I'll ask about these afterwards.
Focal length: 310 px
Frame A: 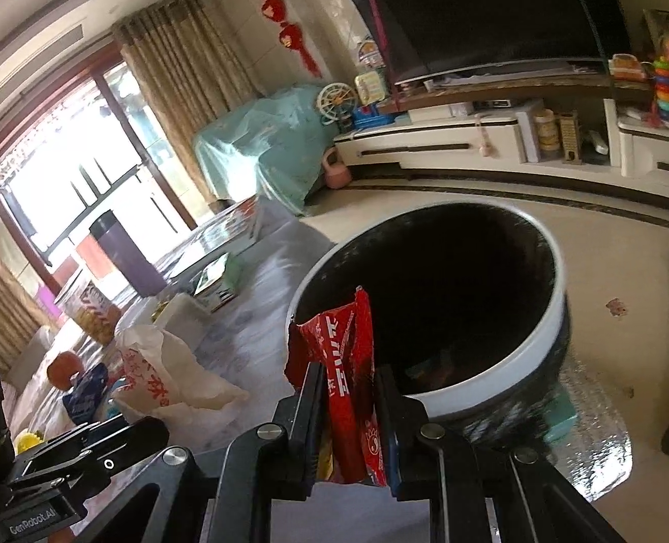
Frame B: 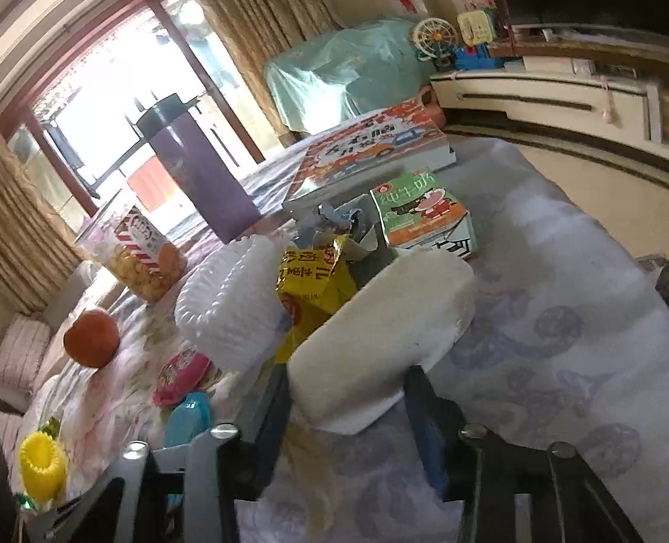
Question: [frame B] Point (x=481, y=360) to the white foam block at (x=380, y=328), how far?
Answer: around 5.3 centimeters

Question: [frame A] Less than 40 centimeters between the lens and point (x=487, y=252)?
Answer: yep

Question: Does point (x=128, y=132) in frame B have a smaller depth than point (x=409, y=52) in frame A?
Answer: nope

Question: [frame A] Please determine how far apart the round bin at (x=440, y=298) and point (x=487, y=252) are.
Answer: around 6.8 centimeters

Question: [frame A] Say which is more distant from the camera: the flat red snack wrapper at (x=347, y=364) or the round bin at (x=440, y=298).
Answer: the round bin

